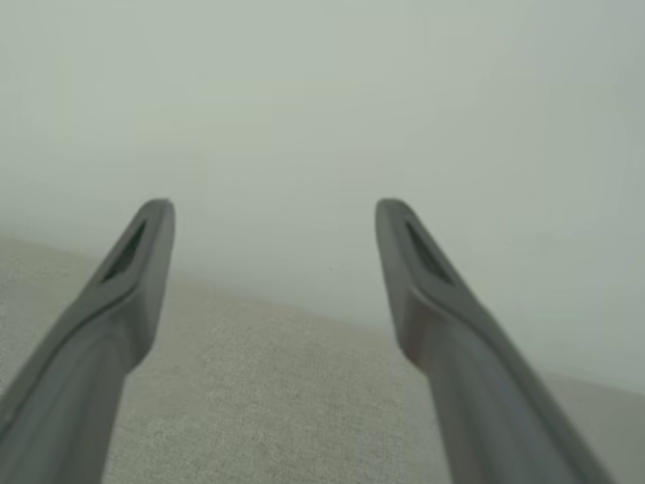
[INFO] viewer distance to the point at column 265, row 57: 23.4 inches
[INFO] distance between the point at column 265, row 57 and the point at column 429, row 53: 7.5 inches
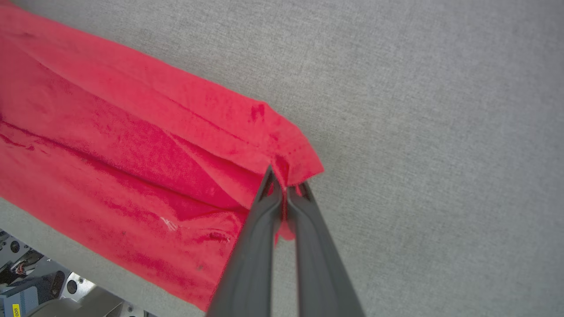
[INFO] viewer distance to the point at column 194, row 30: 7.0 inches
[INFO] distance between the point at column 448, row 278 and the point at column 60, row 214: 13.3 inches
